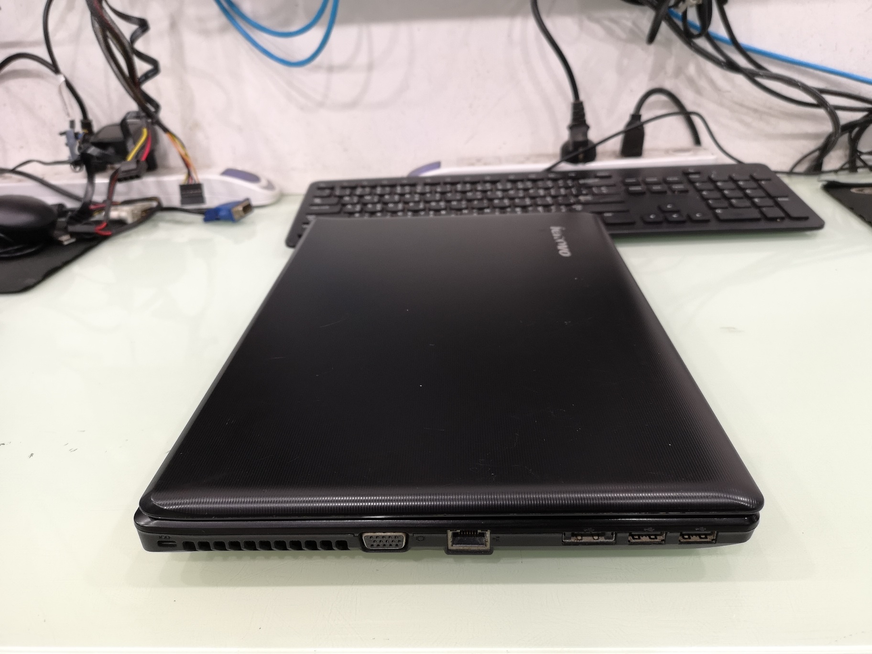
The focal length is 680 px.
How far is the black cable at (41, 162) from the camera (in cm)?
70.8
